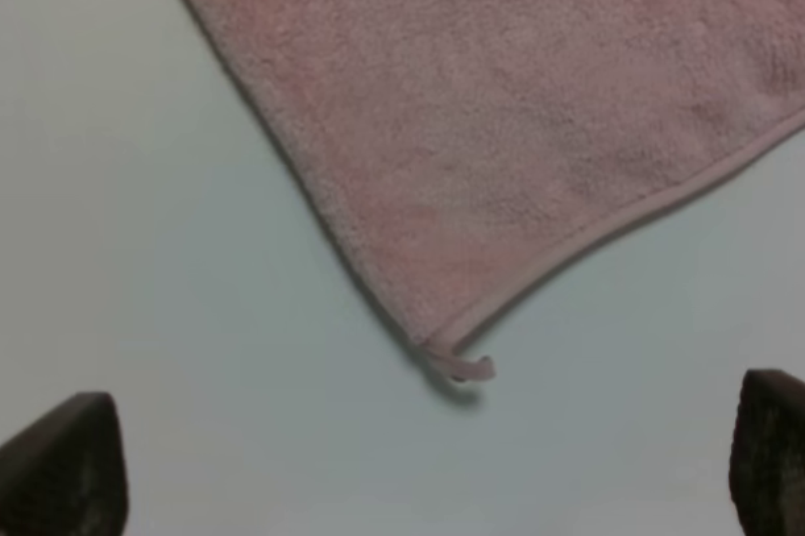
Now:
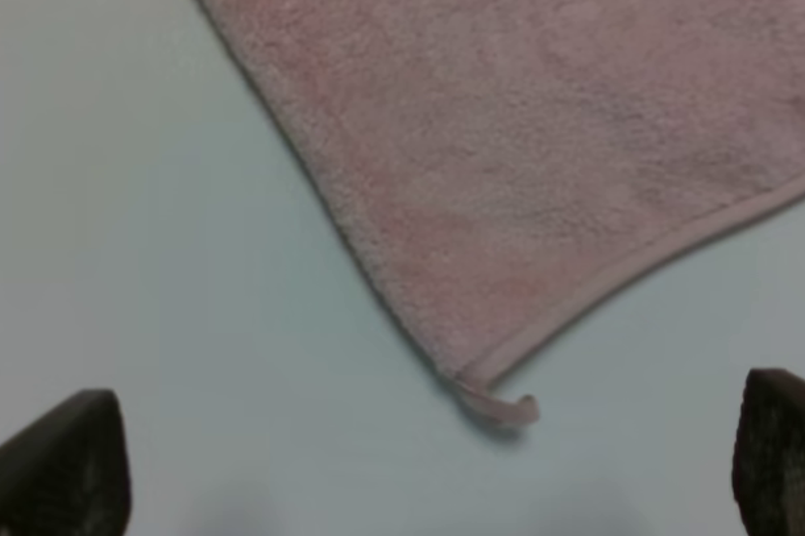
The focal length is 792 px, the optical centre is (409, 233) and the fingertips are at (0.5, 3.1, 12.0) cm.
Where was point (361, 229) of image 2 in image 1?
[342, 217]
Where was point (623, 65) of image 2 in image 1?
[557, 79]
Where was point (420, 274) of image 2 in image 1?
[392, 256]
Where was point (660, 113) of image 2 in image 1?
[588, 119]
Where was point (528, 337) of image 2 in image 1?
[485, 307]
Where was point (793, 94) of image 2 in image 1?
[695, 102]
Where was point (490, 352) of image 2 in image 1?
[454, 320]
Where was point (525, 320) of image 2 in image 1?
[481, 293]
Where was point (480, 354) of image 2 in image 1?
[445, 322]
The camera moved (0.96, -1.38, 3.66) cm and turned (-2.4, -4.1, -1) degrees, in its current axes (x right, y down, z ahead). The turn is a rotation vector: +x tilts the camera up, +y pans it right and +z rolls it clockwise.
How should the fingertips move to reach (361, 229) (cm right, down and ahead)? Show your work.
Match in image 1: (342, 217)
Lens distortion: small
Corrected for the turn = (342, 217) rotated by (2.4, 4.1, 1) degrees = (399, 183)
Disparity in y = 183 - 229 = -46 px
Pixels from centre = 183 - 233 = -50 px
Depth = (focal length * move down - pixels from centre * move ahead) / disparity = (792 * (-1.38) - (-50) * 3.66) / (-46) = (-1092.96 - (-183)) / (-46) = -909.96 / (-46) = 19.8 cm
Right of the camera = (x - centre x) * depth / focal length = (361 - 409) * 19.8 / 792 = -1.2 cm
Down from the camera = (y - centre y) * depth / focal length = (229 - 233) * 19.8 / 792 = -0.1 cm
From the fingertips = (right, down, depth) - fingertips = (-1.2, -0.1, 19.8) - (0.5, 3.1, 12.0) = (-1.7, -3.2, 7.8) cm
Would closing now pinch that exact spot? no
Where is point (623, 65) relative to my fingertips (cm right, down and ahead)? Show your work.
Match in image 1: (557, 79)
Lens distortion: small
Corrected for the turn = (557, 79) rotated by (2.4, 4.1, 1) degrees = (621, 45)
Disparity in y = 45 - 65 = -20 px
Pixels from centre = 45 - 233 = -188 px
Depth = (focal length * move down - pixels from centre * move ahead) / disparity = (792 * (-1.38) - (-188) * 3.66) / (-20) = (-1092.96 - (-688.08)) / (-20) = -404.88 / (-20) = 20.2 cm
Right of the camera = (x - centre x) * depth / focal length = (623 - 409) * 20.2 / 792 = 5.5 cm
Down from the camera = (y - centre y) * depth / focal length = (65 - 233) * 20.2 / 792 = -4.3 cm
From the fingertips = (right, down, depth) - fingertips = (5.5, -4.3, 20.2) - (0.5, 3.1, 12.0) = (5.0, -7.4, 8.2) cm
Would closing now pinch that exact spot? no
